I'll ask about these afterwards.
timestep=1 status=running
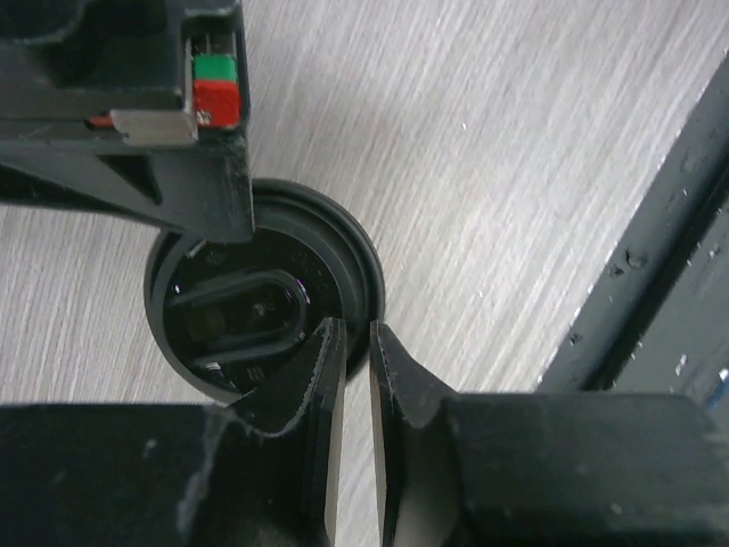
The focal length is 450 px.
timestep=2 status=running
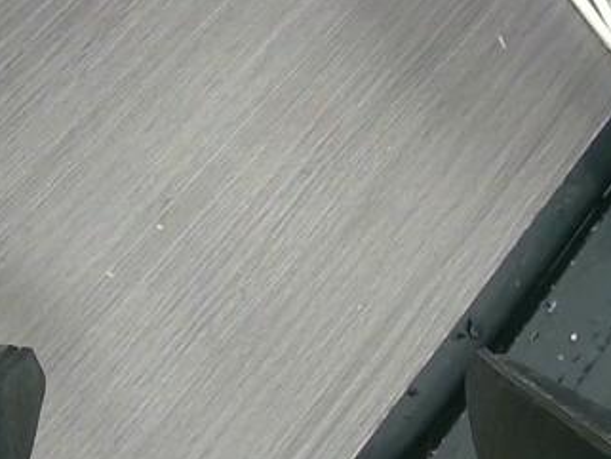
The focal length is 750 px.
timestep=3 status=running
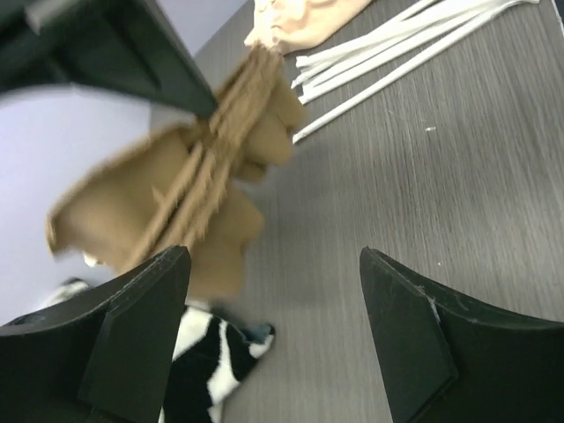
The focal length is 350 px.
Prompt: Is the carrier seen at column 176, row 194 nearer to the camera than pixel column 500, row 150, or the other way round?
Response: The carrier seen at column 176, row 194.

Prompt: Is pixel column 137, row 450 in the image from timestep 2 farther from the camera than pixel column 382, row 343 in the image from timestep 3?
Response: Yep.

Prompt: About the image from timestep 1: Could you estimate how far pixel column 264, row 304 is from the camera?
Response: 154mm.

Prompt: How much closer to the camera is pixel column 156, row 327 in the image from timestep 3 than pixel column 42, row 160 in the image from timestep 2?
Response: 241mm.

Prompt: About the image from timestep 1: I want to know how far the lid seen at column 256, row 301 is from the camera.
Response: 154mm.

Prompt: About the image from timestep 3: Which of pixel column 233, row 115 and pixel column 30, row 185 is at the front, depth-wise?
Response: Pixel column 233, row 115.

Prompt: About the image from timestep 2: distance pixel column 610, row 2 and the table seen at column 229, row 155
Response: 298mm.

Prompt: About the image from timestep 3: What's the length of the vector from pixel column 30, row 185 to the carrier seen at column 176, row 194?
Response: 567mm.

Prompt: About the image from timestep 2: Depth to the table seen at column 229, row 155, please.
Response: 394mm.

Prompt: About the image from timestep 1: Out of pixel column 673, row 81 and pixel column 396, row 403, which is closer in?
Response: Pixel column 396, row 403.

